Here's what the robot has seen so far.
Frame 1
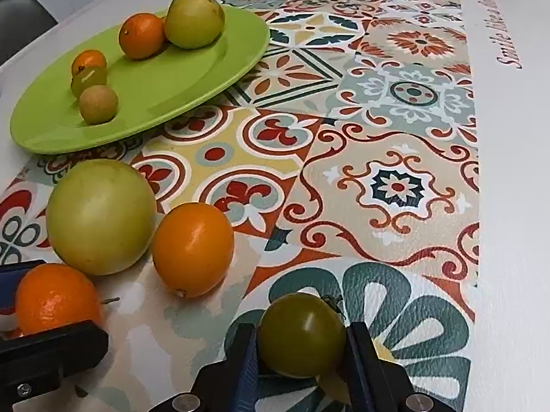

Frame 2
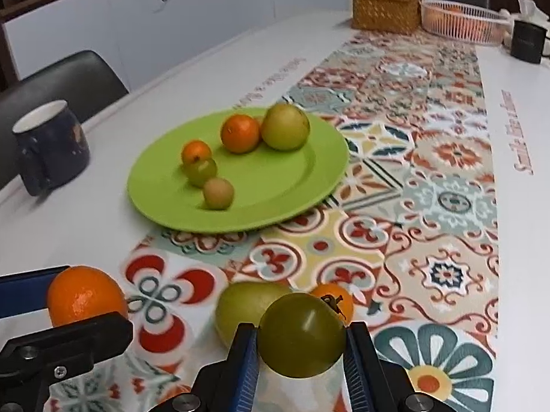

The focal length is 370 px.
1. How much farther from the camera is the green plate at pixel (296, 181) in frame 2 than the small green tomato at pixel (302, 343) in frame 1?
233 mm.
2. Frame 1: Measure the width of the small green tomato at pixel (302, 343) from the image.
27 mm.
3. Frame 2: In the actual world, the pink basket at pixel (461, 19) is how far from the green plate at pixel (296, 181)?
725 mm.
